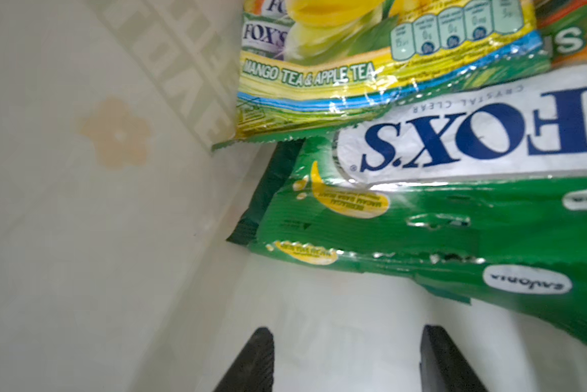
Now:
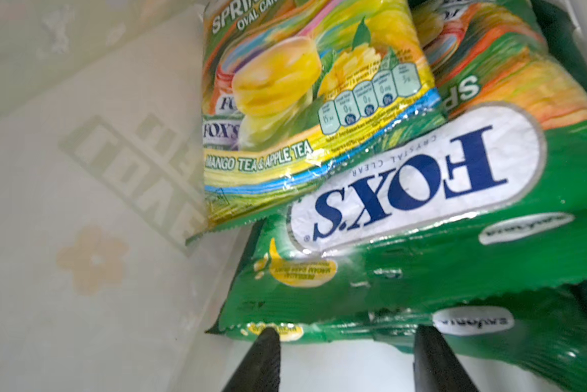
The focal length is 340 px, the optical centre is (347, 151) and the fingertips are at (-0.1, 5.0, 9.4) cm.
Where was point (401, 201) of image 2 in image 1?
[472, 148]
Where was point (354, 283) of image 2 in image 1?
[411, 222]
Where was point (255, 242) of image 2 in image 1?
[293, 161]
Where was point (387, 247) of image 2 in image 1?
[450, 193]
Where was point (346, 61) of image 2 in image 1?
out of view
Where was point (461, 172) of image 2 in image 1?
[551, 130]
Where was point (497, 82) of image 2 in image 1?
out of view
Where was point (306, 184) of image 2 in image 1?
[360, 110]
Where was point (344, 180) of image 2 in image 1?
[402, 115]
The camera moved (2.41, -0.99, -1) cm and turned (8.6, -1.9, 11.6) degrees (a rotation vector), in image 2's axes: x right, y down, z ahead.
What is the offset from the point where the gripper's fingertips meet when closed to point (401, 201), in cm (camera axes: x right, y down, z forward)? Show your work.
In image 1: (472, 148)
Lens distortion: small
Without the rotation = (472, 148) rotated by (-8.6, 1.9, -11.6) degrees = (487, 172)
Shift in x = 487 − 401 = 86 px
Pixels from centre = 487 − 347 = 140 px
Depth = (focal length × move right − pixels from centre × move ahead) ÷ shift = (340 × 2.41 − 140 × (-1)) ÷ 86 = (819.4 − (-140)) ÷ 86 = 959.4 ÷ 86 = 11.2 cm
Right of the camera = (x − centre x) × depth ÷ focal length = (401 − 347) × 11.2 ÷ 340 = 1.8 cm
Down from the camera = (y − centre y) × depth ÷ focal length = (201 − 151) × 11.2 ÷ 340 = 1.6 cm
From the fingertips = (right, down, depth) − fingertips = (1.8, 1.6, 11.2) − (-0.1, 5.0, 9.4) = (1.9, -3.4, 1.8) cm
Between the fingers? no
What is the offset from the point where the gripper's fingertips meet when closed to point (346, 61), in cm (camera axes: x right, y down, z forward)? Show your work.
In image 1: out of view, so can't triangulate
Depth by eye ≈ 14.2 cm
Right of the camera ≈ -0.1 cm
Down from the camera ≈ -3.5 cm
From the fingertips = (right, down, depth) − fingertips = (-0.1, -3.5, 14.2) − (-0.1, 5.0, 9.4) = (0.0, -8.5, 4.8) cm
Between the fingers? no
